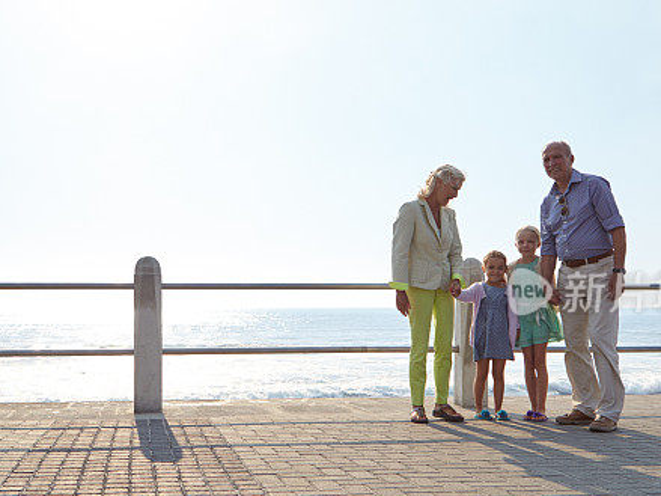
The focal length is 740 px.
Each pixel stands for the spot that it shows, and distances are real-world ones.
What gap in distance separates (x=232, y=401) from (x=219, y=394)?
9.28m

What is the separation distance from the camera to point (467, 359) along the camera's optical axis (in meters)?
7.08

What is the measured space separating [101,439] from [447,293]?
303 centimetres

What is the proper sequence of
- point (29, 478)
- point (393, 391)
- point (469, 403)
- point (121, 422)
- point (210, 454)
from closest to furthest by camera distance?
point (29, 478)
point (210, 454)
point (121, 422)
point (469, 403)
point (393, 391)

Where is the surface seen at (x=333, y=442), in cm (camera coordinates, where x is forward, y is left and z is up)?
(498, -2, -132)

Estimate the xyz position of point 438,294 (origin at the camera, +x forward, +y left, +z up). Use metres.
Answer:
(6.23, -0.88, -0.40)

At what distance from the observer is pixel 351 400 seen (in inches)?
285

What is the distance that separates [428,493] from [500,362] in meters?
3.10

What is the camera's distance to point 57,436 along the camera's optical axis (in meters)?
4.95

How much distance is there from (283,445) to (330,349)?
1.78 meters

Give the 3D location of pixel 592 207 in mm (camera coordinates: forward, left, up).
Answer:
(5981, -1984, 297)

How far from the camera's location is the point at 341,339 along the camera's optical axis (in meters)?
45.6

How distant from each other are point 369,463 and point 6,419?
3.12 m

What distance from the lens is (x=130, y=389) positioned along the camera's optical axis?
56.5 feet

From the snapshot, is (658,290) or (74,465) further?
(658,290)

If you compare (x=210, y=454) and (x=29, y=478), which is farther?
(x=210, y=454)

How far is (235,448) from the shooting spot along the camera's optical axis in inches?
183

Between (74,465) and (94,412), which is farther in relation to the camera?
(94,412)

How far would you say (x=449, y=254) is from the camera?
248 inches

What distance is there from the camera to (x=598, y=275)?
19.7 ft

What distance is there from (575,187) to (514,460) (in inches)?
96.5

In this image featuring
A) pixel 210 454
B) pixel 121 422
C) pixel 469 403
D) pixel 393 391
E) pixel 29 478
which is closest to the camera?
pixel 29 478

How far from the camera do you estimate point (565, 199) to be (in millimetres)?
6132
